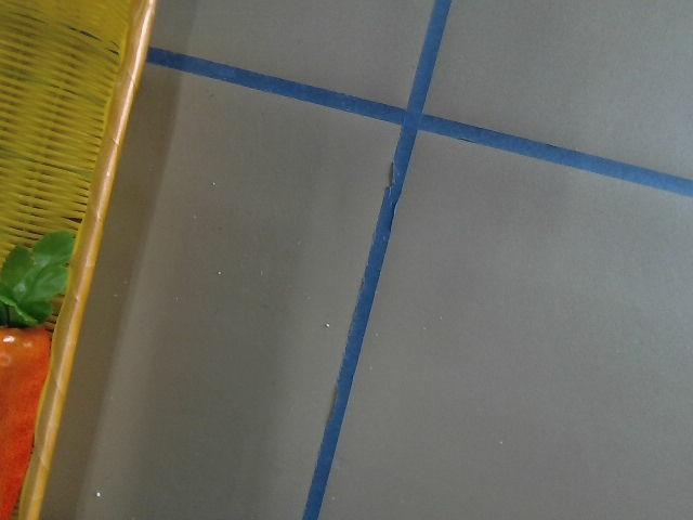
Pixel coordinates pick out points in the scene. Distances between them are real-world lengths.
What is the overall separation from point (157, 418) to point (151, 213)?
135 mm

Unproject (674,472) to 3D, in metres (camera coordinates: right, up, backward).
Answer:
(0.215, -0.141, -0.328)

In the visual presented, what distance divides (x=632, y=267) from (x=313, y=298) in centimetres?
20.5

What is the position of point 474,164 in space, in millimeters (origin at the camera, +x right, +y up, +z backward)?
(80, 60, -316)

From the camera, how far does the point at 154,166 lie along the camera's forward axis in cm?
31.9

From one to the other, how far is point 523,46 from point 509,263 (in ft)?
0.446

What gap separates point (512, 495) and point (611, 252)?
171 mm

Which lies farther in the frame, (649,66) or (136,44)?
(649,66)

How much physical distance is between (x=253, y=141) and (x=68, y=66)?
0.122 meters

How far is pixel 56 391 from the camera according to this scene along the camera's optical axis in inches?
10.35

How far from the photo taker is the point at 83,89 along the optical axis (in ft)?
1.017

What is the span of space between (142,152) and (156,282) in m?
0.083

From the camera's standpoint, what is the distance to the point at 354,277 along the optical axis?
0.323m

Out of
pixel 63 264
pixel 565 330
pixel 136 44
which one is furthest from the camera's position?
pixel 565 330

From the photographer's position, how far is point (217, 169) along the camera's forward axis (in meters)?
0.318

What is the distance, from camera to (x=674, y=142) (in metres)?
0.314

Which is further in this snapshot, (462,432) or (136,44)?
(462,432)

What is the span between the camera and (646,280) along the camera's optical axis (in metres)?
0.320

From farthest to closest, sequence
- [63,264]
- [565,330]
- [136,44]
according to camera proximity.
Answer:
[565,330] → [63,264] → [136,44]

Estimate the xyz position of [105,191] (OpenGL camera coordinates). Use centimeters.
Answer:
(-12.4, 3.4, -25.5)

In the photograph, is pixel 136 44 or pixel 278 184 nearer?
pixel 136 44

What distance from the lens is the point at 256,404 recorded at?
0.329 metres

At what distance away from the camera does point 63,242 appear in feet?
1.011
